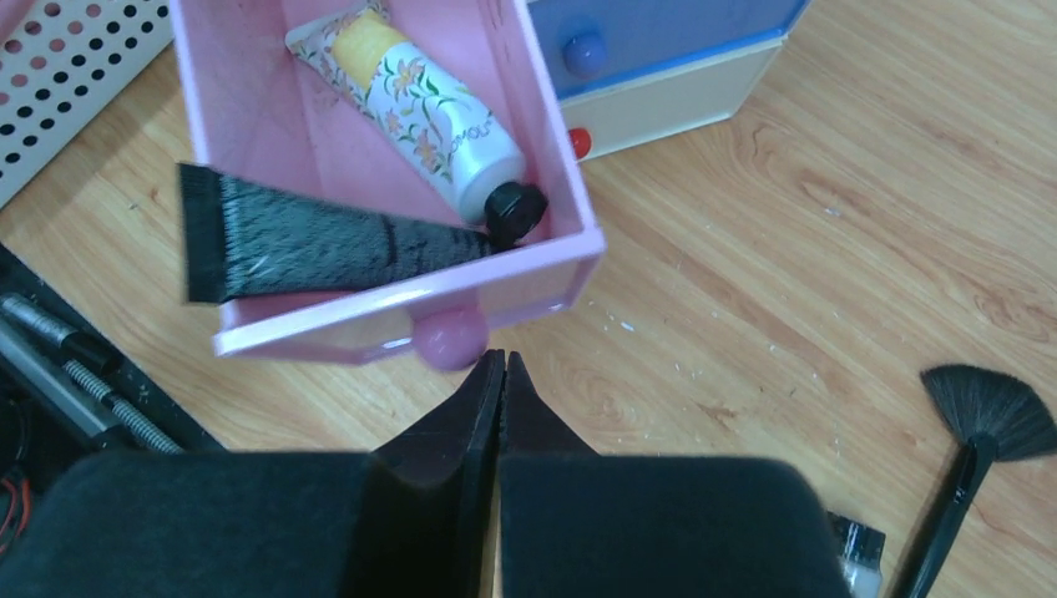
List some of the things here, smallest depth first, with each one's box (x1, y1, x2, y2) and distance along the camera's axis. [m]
blue and white drawer box: [528, 0, 809, 159], 0.271 m
black fan brush: [894, 365, 1057, 598], 0.301 m
white perforated panel: [0, 0, 172, 207], 0.325 m

